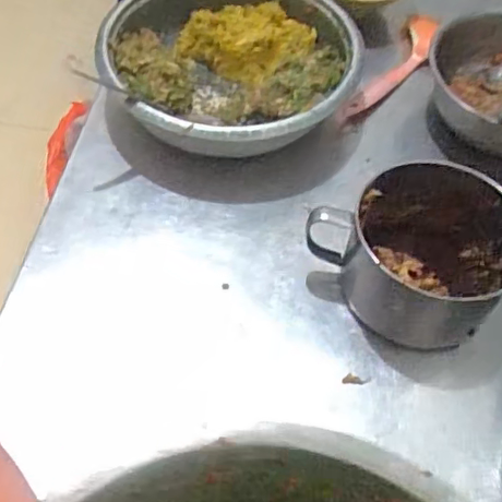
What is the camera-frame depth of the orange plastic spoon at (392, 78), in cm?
78.7
